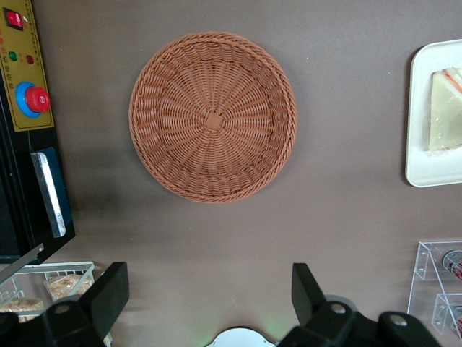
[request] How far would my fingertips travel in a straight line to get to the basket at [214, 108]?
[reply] 396 millimeters
